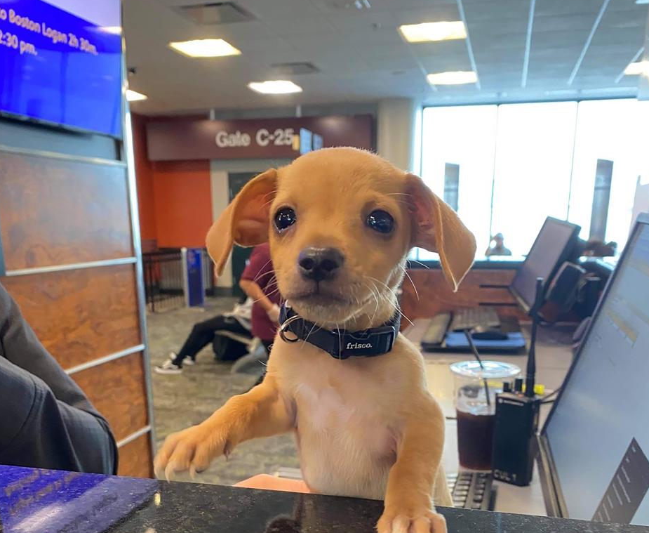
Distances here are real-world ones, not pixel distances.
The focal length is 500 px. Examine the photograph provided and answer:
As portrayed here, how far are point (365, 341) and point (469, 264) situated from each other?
0.17m

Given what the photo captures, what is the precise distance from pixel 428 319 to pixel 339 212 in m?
2.01

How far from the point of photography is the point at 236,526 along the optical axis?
0.40 m

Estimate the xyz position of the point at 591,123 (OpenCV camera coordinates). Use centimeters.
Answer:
(434, -231, 813)

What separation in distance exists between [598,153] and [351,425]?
29.0 feet

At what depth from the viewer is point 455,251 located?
0.67 m

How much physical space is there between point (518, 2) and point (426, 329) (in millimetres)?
3255

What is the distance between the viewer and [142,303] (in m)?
2.54

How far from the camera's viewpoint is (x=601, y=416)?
76 cm

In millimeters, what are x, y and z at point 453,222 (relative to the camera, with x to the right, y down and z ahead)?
(174, -60, 676)

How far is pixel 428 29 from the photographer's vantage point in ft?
15.9

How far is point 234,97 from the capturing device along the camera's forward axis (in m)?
7.89

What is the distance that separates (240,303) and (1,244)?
3981 millimetres

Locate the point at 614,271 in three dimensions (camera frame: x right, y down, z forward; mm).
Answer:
(547, 9, 945)

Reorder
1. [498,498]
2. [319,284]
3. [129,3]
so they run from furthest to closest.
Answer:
1. [129,3]
2. [498,498]
3. [319,284]

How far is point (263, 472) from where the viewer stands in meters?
2.80

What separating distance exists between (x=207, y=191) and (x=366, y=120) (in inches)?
128

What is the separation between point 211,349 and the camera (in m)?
5.48

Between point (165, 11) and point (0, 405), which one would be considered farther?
point (165, 11)

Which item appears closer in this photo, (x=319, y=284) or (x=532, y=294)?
(x=319, y=284)

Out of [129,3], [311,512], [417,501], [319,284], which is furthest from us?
[129,3]

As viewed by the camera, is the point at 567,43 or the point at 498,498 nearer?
the point at 498,498

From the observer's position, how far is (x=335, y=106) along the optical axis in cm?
869
